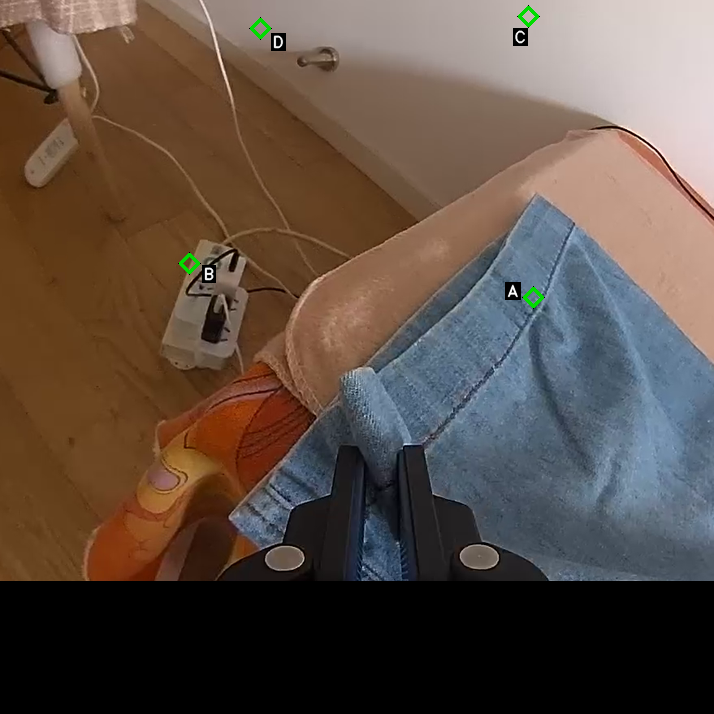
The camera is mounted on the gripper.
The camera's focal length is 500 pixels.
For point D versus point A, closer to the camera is point A.
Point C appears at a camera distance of 23.5 in.
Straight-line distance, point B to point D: 22.7 in.
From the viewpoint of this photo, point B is 24.3 in away.
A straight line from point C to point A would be 22.4 in long.
